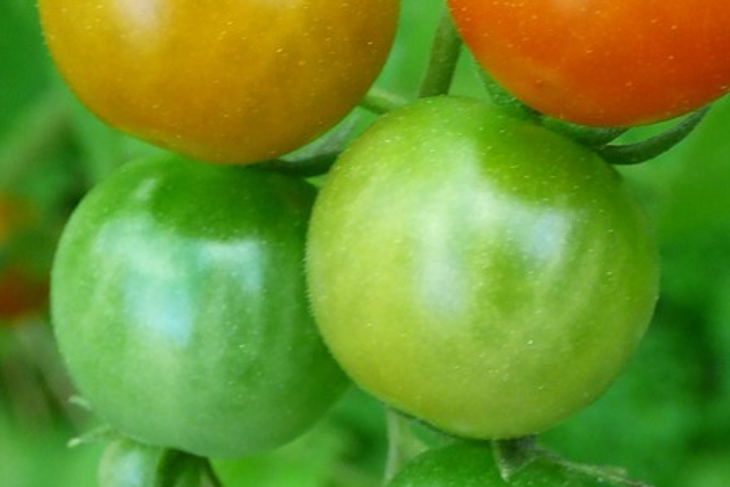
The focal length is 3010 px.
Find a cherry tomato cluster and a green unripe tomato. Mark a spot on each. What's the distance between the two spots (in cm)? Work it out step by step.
Cherry tomato cluster: pixel (439, 194), depth ~ 21.1 cm
Green unripe tomato: pixel (479, 269), depth ~ 21.0 cm
Gap in the image plane ~ 0.6 cm
Depth gap = 21.1 - 21.0 = 0.1 cm
Distance = sqrt(gap in the image plane**2 + depth gap**2) = sqrt(0.6**2 + 0.1**2) = 0.6 cm
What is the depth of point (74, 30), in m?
0.221
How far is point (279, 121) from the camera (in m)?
0.221
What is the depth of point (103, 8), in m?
0.220
